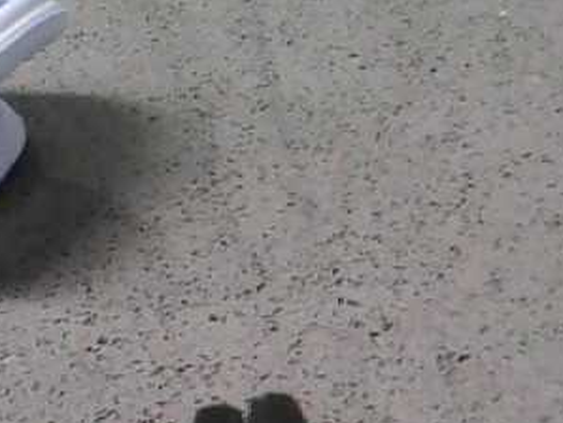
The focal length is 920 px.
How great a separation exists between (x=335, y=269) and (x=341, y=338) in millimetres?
25

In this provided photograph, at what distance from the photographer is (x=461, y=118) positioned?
285mm

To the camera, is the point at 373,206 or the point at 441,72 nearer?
the point at 373,206

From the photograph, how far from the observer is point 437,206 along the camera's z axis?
26.0 cm

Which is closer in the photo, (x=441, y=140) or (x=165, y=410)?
(x=165, y=410)

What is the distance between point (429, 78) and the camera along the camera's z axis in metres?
0.304

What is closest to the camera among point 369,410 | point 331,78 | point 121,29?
point 369,410

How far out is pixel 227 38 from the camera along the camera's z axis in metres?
0.354

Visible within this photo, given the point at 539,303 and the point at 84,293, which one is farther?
the point at 84,293

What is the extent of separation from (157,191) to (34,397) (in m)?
0.080

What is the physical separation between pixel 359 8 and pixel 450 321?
156mm

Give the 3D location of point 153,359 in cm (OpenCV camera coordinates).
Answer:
(-3.4, 3.9, 24.4)

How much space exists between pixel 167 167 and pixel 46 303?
0.203ft

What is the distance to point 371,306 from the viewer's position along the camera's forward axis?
239 millimetres

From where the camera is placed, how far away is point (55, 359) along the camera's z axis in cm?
25.3

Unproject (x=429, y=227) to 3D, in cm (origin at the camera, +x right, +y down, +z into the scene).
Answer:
(4.1, 0.4, 25.5)

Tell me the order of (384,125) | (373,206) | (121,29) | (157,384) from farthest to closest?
(121,29), (384,125), (373,206), (157,384)

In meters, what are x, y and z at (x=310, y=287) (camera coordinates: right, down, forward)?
(0.008, 0.021, 0.249)

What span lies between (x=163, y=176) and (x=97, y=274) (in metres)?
0.044

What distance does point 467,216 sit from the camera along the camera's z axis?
25.5 cm

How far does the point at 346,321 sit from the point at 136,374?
57 millimetres

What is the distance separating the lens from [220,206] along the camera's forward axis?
28.3 cm

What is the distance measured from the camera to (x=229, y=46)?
0.350 m
